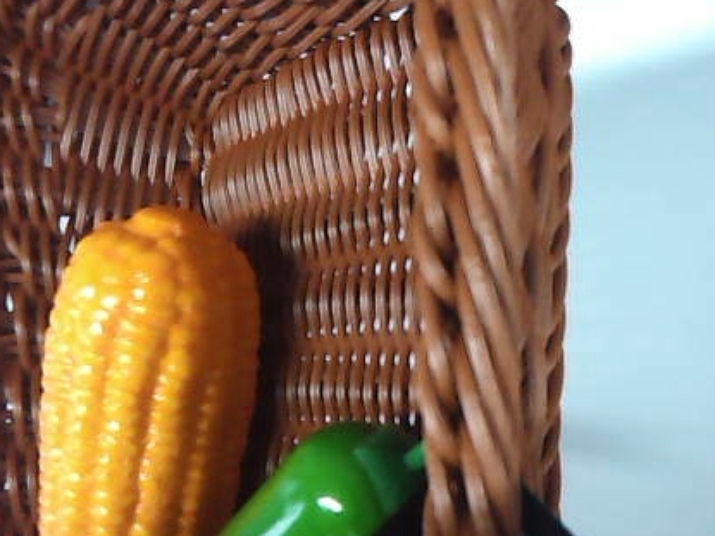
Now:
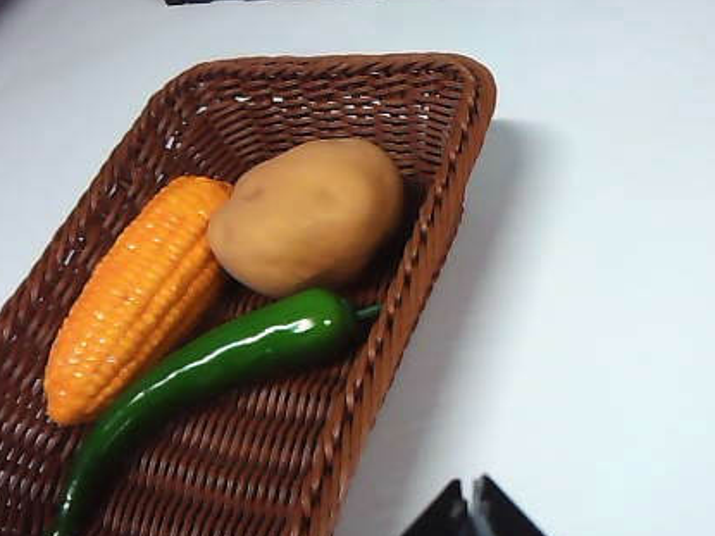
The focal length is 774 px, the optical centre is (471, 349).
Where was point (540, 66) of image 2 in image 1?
[684, 96]
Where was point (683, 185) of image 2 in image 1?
out of view
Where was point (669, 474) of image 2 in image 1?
out of view
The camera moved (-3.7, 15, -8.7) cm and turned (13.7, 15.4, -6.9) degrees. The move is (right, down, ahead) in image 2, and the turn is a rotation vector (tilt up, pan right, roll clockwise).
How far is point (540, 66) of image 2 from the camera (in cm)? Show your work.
Same point in image 1: (684, 96)
Lens distortion: small
Corrected for the turn = (684, 96) rotated by (-13.7, -15.4, 6.9) degrees = (482, 309)
Parallax in y = 309 - 66 = 243 px
Pixels from centre = 309 - 349 = -40 px
Depth = (focal length · move down - pixels from centre · move ahead) / parallax = (774 · 15 - (-40) · (-8.7)) / 243 = (11610 - 348) / 243 = 11262 / 243 = 46.3 cm
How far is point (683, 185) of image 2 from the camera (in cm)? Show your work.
Same point in image 1: out of view, so can't triangulate
Depth ≈ 38.4 cm
